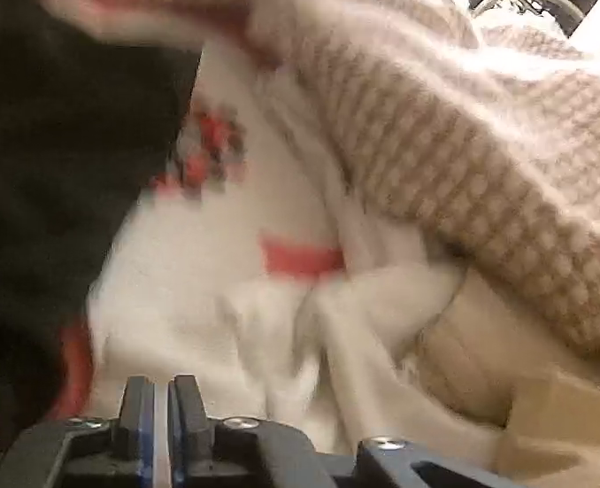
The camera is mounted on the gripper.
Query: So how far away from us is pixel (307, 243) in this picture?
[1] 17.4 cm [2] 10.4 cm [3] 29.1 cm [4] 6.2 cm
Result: [3]
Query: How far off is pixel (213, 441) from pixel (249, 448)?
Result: 0.7 cm
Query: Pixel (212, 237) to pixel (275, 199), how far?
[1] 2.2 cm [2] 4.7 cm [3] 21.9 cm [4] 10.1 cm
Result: [2]
